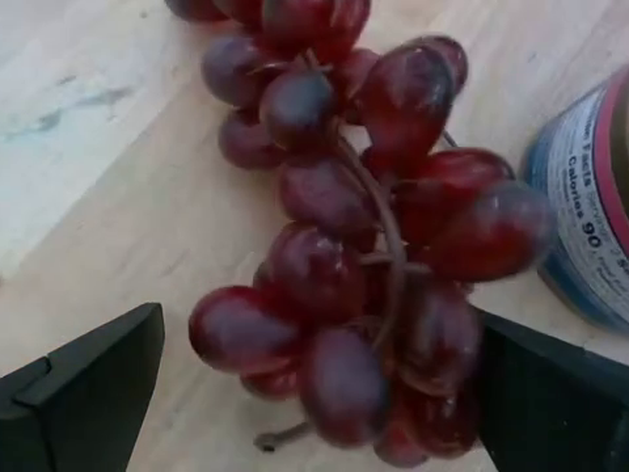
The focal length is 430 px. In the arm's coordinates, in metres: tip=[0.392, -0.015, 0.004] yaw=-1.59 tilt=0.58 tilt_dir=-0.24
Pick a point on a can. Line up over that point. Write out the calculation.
Can: at (615, 197)
Going straight down, the gripper lands at: (296, 314)
Offset right in the picture ~ 0.072 m
Offset up in the picture ~ 0.025 m
Picture right, in the arm's axes = (cos(yaw), sin(yaw)) = (cos(-1.59), sin(-1.59)) = (-0.019, -1.000)
Picture up, in the arm's axes = (-sin(yaw), cos(yaw)) = (1.000, -0.019)
Move = offset right * picture right + offset up * picture up = 0.072 * (-0.019, -1.000) + 0.025 * (1.000, -0.019) = (0.024, -0.072) m
Goal = tip + move = (0.392, -0.015) + (0.024, -0.072) = (0.416, -0.087) m
Distance to move = sqrt(0.024**2 + (-0.072)**2) = 0.076 m
Already lined up (within 0.02 m)? 0.076 >= 0.02, so no
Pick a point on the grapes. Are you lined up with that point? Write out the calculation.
Grapes: at (361, 289)
Going straight down, the gripper lands at: (296, 314)
Offset right in the picture ~ 0.008 m
Offset up in the picture ~ 0.004 m
Picture right, in the arm's axes = (cos(yaw), sin(yaw)) = (cos(-1.59), sin(-1.59)) = (-0.019, -1.000)
Picture up, in the arm's axes = (-sin(yaw), cos(yaw)) = (1.000, -0.019)
Move = offset right * picture right + offset up * picture up = 0.008 * (-0.019, -1.000) + 0.004 * (1.000, -0.019) = (0.004, -0.008) m
Goal = tip + move = (0.392, -0.015) + (0.004, -0.008) = (0.396, -0.023) m
Distance to move = sqrt(0.004**2 + (-0.008)**2) = 0.009 m
Lined up (within 0.02 m)? 0.009 < 0.02, so yes
